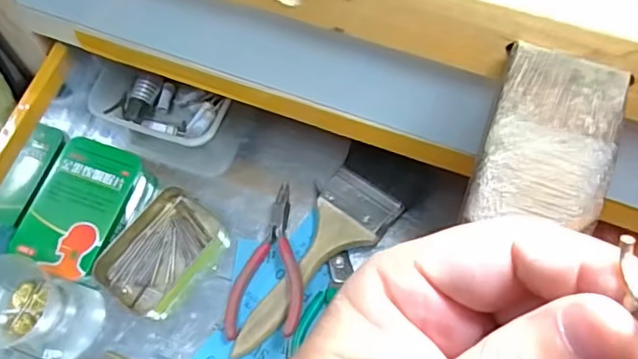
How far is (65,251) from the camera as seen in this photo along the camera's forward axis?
412 millimetres

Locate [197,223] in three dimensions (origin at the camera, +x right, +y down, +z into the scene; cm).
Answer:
(-9.8, 3.5, 44.4)

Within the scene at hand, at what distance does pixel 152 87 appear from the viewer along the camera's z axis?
1.551 ft

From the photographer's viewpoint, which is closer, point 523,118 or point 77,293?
point 523,118

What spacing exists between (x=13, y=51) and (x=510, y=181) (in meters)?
0.391

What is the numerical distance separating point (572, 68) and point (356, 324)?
0.460ft

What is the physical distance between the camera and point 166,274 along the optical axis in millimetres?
430

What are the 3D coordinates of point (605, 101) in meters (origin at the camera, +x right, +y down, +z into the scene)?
(0.110, -0.030, 0.210)

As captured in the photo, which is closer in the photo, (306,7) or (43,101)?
(306,7)

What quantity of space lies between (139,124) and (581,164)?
363mm

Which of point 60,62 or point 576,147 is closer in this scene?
point 576,147

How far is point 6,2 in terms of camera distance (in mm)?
387

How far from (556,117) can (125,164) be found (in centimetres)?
33.3

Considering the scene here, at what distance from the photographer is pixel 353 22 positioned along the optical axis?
25.2 centimetres

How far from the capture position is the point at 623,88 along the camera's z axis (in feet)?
0.700

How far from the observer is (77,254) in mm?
413

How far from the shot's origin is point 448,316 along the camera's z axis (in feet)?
0.476

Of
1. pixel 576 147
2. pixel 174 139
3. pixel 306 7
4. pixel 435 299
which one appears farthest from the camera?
pixel 174 139

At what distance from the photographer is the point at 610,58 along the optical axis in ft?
0.709

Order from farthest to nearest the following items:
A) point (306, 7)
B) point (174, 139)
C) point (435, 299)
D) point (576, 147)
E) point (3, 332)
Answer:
point (174, 139) → point (3, 332) → point (306, 7) → point (576, 147) → point (435, 299)

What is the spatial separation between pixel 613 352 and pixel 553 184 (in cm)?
9.7

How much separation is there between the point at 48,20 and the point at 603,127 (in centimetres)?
36.4

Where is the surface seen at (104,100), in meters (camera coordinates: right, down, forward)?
(-0.181, -0.067, 0.465)
